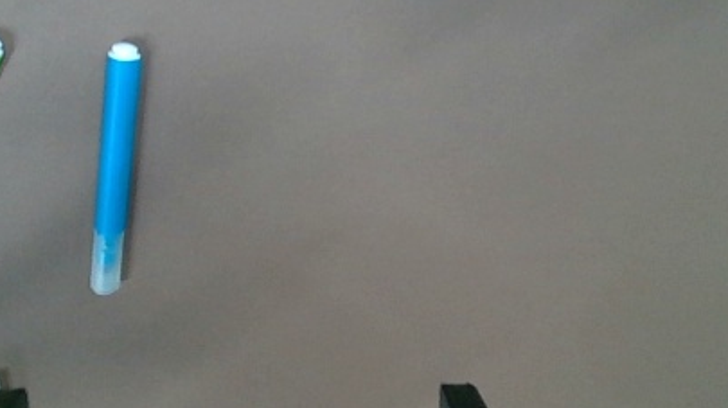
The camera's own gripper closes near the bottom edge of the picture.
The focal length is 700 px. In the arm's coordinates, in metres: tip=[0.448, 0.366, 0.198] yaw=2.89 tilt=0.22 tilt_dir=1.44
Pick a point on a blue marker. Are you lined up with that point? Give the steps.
Blue marker: pixel (123, 69)
Where the gripper would land: (244, 133)
Gap right in the image: about -0.055 m
Gap up in the image: about 0.038 m
Image right, in the arm's axes = (cos(yaw), sin(yaw)) = (cos(2.89), sin(2.89)) = (-0.969, 0.249)
Image up, in the arm's axes = (-sin(yaw), cos(yaw)) = (-0.249, -0.969)
Move = gap right * image right + gap up * image up = -0.055 * (-0.969, 0.249) + 0.038 * (-0.249, -0.969) = (0.044, -0.051) m
Target = tip + move = (0.448, 0.366) + (0.044, -0.051) = (0.492, 0.315) m
Distance to move = sqrt(0.044^2 + (-0.051)^2) = 0.067 m
Lined up (within 0.02 m)? 0.067 >= 0.02, so no
